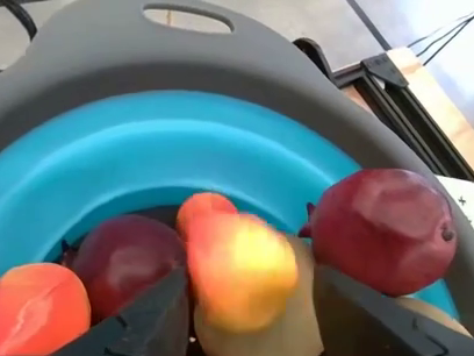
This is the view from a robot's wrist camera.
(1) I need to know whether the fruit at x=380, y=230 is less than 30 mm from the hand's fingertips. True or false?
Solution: False.
